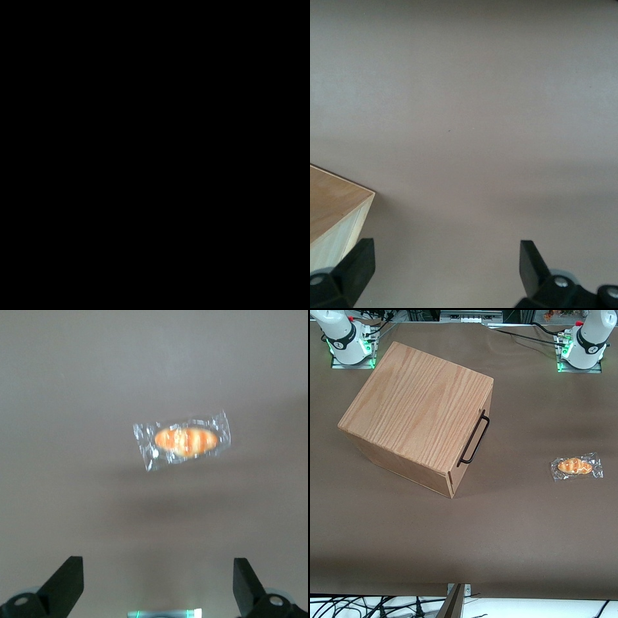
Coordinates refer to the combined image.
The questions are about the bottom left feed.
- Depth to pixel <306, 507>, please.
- approximately 556 millimeters
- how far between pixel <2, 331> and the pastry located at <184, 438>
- approximately 419 millimeters
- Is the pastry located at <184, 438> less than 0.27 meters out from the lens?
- nope
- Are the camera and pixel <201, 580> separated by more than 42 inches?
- nope
